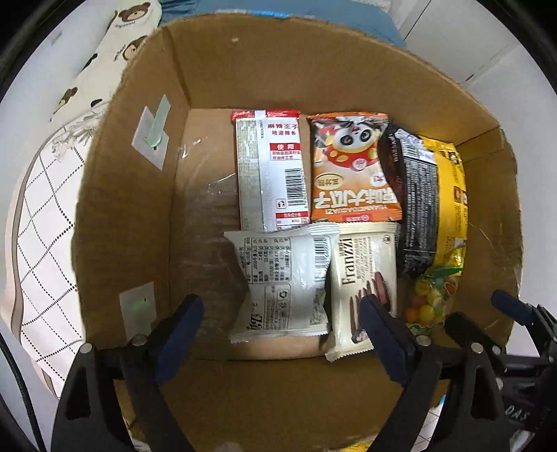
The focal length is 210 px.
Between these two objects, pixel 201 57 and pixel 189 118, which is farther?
pixel 189 118

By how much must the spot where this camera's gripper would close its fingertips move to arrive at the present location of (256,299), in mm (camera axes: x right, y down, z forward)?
(-15, 6, 1)

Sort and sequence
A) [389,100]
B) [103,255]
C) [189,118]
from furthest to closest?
1. [189,118]
2. [389,100]
3. [103,255]

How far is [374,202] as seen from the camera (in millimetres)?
161

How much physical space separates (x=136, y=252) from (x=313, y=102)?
179mm

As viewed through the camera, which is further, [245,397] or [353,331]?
[353,331]

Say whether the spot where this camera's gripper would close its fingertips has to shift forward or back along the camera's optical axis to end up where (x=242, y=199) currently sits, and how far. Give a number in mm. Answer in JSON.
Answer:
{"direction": "forward", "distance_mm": 30}

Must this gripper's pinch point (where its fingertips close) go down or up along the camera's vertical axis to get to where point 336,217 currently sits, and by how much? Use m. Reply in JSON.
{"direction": "up", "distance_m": 0.049}

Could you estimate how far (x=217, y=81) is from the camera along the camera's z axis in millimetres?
131

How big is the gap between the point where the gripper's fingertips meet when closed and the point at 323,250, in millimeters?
40

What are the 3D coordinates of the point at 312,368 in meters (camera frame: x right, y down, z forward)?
(0.027, 0.111, 0.152)

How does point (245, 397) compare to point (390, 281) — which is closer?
point (245, 397)

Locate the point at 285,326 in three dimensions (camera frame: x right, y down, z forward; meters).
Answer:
(0.004, 0.064, 0.142)

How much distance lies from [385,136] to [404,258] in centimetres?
11.3

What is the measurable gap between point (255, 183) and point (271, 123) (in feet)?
0.183

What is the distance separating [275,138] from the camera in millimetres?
165

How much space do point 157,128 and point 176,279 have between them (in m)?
0.118

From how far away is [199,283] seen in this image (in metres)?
0.163

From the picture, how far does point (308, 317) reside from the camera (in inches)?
5.63

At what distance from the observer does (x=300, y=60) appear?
0.112 m

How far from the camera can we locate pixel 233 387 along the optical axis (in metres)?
0.124

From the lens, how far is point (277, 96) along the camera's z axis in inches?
6.09

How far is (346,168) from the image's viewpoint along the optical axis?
16.1cm

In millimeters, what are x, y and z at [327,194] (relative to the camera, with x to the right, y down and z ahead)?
(38, -32, 168)

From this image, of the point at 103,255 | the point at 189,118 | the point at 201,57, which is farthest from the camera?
the point at 189,118

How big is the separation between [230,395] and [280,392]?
0.034 metres

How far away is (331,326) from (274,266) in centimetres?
7.6
